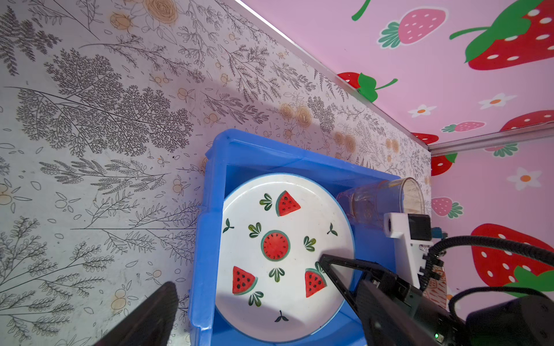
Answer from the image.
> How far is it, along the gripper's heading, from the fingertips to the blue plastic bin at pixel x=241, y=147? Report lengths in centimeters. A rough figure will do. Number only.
14
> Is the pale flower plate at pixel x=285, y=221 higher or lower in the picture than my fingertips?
higher
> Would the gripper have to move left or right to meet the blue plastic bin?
left
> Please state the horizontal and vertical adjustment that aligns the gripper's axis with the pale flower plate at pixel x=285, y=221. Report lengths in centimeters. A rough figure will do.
right by 3; down by 9
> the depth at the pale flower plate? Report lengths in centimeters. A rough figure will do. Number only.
28
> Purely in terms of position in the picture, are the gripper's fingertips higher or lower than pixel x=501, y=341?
higher
